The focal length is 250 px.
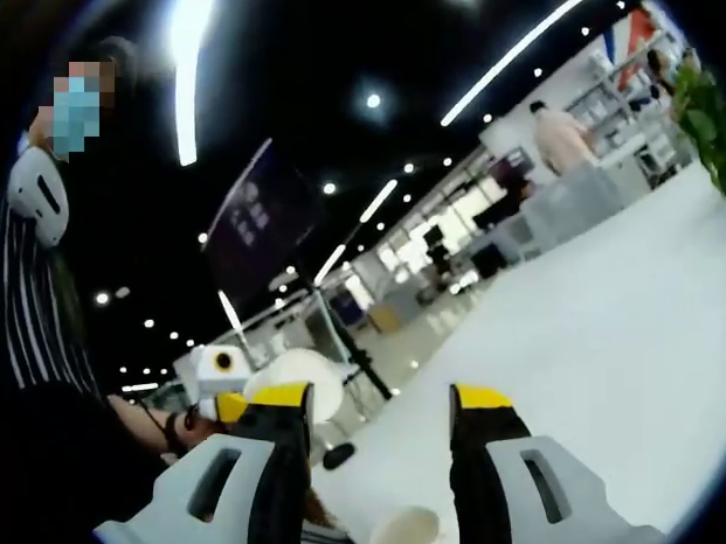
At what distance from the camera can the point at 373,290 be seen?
5.479 m

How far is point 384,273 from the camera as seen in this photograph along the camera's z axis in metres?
5.473

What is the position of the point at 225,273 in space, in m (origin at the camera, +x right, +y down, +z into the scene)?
(-0.539, 0.005, 0.863)

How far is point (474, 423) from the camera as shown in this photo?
2.75 inches

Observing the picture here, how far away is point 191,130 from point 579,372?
2246 millimetres

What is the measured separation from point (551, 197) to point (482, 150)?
16.165ft

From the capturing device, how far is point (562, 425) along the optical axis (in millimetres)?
204

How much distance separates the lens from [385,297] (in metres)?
5.464

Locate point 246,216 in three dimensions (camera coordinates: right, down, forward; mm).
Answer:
(-385, -182, 737)

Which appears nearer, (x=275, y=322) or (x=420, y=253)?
(x=420, y=253)

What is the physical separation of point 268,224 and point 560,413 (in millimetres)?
829

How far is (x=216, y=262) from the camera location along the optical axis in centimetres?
86.2

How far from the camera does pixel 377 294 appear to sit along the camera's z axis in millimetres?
5474

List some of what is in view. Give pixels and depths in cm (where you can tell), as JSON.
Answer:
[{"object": "held cup", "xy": [305, 375], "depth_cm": 14.5}, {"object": "plant", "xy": [711, 120]}, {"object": "table", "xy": [600, 342]}]

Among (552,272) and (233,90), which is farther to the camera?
(233,90)

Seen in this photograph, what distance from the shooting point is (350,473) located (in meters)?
0.406

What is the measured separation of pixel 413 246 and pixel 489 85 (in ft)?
12.466

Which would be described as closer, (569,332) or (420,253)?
(569,332)
